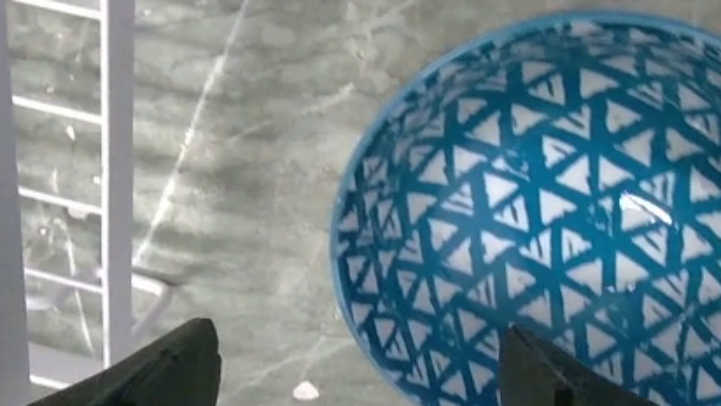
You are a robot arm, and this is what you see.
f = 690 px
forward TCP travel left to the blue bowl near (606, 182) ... 61 millimetres
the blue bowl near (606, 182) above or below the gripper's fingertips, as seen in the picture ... above
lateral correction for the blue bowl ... right
